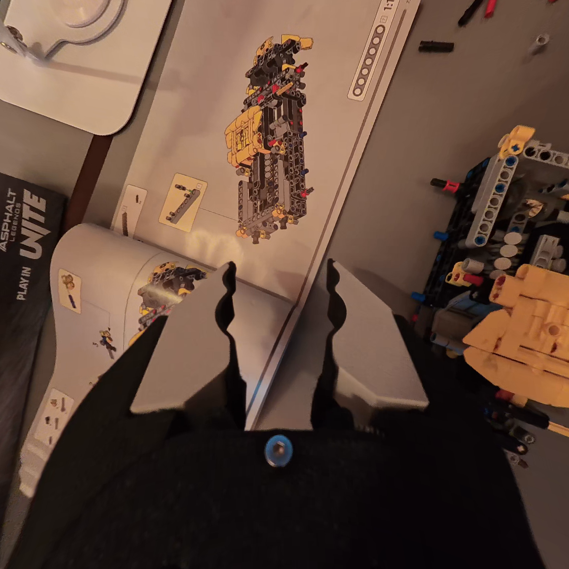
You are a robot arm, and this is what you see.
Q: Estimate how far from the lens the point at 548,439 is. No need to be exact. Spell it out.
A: seven inches
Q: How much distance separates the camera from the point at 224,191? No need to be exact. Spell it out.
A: eight inches
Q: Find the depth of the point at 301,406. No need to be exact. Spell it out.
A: eight inches
